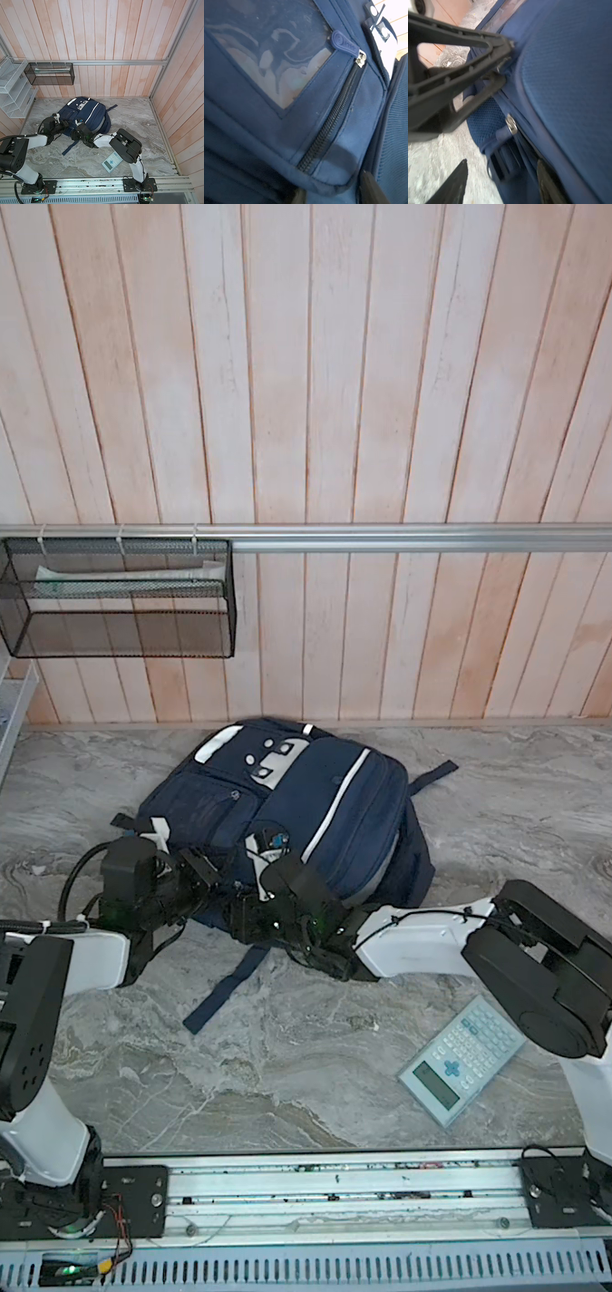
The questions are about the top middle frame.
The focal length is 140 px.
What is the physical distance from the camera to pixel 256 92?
78 mm

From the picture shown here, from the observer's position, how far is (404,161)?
0.450ft

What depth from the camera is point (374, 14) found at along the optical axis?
0.17 metres

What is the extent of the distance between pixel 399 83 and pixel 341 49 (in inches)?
3.62

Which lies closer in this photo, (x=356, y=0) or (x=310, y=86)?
(x=310, y=86)

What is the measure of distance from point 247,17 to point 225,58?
0.03m

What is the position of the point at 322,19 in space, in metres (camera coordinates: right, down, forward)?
(0.014, -0.062, 0.113)

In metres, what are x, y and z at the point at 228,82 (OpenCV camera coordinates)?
(-0.033, -0.008, 0.072)

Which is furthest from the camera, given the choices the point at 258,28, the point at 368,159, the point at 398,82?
the point at 398,82

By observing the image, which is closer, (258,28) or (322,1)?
(258,28)

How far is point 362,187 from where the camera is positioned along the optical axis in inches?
3.44

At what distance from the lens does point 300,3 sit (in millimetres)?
104

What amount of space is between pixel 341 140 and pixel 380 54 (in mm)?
120

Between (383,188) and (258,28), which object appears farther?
(383,188)

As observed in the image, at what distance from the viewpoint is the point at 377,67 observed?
0.456 ft

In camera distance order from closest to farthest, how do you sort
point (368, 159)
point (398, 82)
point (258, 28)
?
point (258, 28)
point (368, 159)
point (398, 82)

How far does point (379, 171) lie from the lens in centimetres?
11.0

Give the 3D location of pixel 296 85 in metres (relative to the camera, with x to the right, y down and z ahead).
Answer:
(-0.005, -0.010, 0.092)

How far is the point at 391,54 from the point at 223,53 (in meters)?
0.19

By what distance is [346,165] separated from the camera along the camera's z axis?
0.310 ft

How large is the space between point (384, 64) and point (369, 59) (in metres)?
0.04

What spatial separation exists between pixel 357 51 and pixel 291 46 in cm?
5.9

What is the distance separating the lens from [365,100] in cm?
11.6
